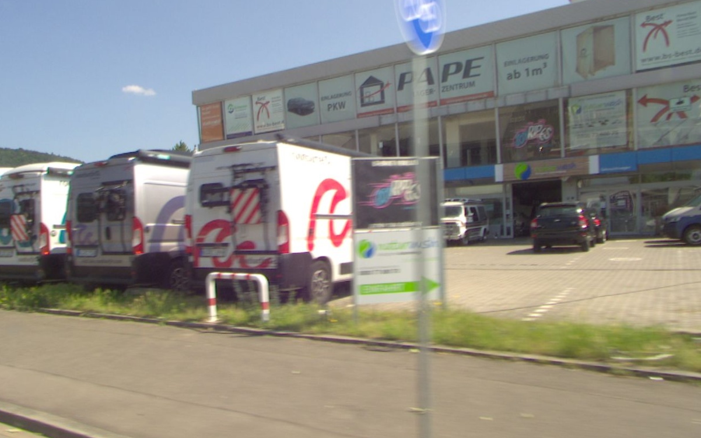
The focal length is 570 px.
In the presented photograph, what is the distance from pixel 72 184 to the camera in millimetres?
10237

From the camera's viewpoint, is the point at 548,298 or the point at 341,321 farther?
the point at 548,298

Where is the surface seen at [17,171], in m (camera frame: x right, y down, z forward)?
(-6.99, -0.96, 11.53)

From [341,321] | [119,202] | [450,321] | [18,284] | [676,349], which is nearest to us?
[676,349]

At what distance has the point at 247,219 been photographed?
27.1ft

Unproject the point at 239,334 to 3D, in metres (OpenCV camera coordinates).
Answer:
(-1.40, 1.40, 7.06)

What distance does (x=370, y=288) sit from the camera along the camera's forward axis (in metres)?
7.04

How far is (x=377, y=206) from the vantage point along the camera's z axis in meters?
6.99

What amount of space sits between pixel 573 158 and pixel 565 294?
20.7 meters

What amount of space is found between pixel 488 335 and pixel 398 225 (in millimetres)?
1736

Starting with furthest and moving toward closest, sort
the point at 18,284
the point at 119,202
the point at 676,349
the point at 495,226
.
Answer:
the point at 495,226, the point at 18,284, the point at 119,202, the point at 676,349

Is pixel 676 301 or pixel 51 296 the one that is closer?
pixel 676 301

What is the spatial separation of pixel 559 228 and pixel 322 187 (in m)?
12.6

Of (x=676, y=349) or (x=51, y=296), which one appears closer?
(x=676, y=349)

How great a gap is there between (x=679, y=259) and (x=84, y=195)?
14460mm

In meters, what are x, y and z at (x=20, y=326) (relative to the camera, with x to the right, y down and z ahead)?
(-4.88, 1.52, 8.02)

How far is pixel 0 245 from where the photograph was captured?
1155 centimetres

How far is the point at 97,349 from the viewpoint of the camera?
655 cm

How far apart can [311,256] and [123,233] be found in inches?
132

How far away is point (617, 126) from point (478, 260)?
47.5 ft

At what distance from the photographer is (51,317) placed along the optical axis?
342 inches

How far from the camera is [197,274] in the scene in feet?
29.3

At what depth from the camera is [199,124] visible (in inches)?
1591
